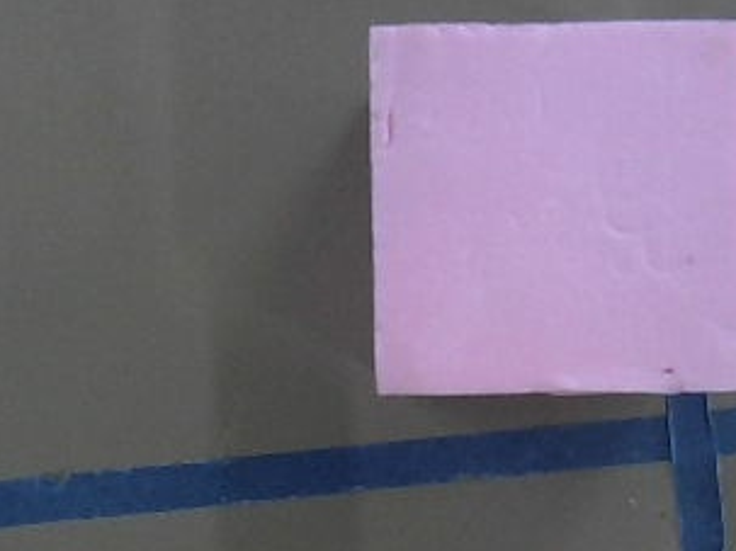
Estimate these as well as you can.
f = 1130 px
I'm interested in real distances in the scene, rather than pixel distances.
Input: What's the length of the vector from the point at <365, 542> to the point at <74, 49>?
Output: 121 mm
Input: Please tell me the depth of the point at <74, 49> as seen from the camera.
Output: 241 mm
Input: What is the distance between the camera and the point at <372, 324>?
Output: 239 mm
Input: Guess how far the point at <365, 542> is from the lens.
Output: 237 mm
